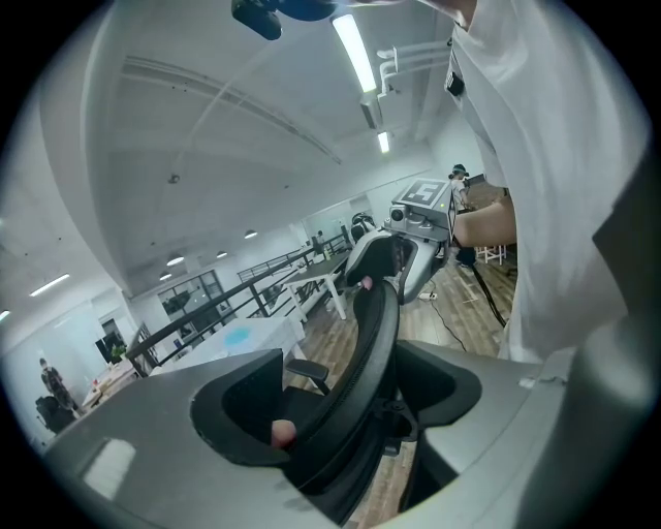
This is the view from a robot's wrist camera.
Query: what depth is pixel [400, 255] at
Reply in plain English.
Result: About 0.8ft.
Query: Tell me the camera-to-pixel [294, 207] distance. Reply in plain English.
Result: Pixel [294, 207] sits about 17.2ft away.
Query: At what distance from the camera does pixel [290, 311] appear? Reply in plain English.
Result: 7.6ft or so.
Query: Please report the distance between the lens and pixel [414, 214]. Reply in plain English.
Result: Pixel [414, 214] sits about 0.7ft away.
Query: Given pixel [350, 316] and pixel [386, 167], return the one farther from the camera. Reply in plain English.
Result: Pixel [386, 167] is further.
